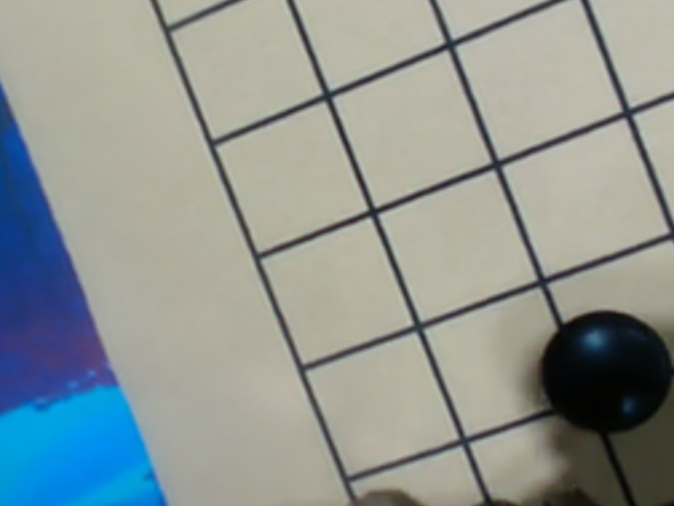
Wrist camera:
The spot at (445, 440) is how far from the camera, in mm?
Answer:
I'd estimate 225 mm.
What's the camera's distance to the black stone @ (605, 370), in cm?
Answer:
I'd estimate 21.6 cm.
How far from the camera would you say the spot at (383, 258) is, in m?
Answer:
Roughly 0.222 m from the viewpoint.
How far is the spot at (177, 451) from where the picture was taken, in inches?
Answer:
The camera is 9.2 in from the spot at (177, 451).
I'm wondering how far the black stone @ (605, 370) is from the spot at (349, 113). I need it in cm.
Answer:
I'd say 6.4 cm.
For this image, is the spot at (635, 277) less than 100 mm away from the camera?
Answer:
No
